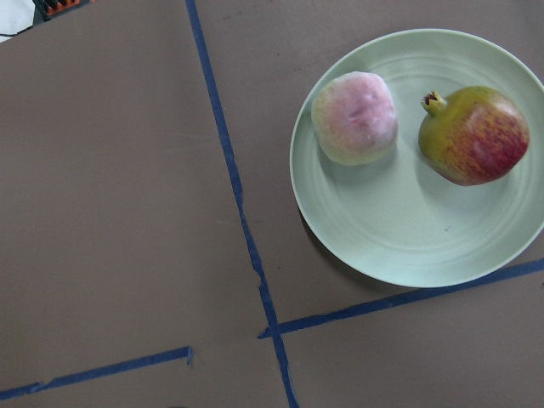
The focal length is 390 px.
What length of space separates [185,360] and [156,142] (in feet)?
0.759

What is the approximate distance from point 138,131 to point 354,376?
1.100 ft

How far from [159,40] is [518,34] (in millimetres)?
359

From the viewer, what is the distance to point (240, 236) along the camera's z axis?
0.400m

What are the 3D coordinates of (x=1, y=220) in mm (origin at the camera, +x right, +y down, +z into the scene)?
(-318, 21, 458)

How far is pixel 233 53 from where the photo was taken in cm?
41.3

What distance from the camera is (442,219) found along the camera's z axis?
1.170 ft

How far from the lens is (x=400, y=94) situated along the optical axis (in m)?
0.371

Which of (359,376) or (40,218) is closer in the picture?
(359,376)

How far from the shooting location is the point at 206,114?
1.360 ft

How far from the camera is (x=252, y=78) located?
1.335 feet

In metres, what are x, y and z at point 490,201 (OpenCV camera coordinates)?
(0.193, -0.001, 0.349)

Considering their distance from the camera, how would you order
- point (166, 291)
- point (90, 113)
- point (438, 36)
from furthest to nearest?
point (90, 113) > point (166, 291) > point (438, 36)

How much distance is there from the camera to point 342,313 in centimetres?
37.7

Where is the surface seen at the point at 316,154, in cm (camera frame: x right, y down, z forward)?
(4.1, -4.6, 37.3)

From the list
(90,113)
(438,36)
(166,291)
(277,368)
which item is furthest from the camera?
(90,113)

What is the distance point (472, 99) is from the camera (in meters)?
0.295

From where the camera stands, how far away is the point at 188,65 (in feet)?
1.384

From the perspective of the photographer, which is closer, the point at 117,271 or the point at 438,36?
the point at 438,36

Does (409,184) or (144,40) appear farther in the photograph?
(144,40)

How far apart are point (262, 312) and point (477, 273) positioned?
0.199m

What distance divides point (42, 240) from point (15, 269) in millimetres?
49

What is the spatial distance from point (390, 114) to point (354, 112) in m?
0.030
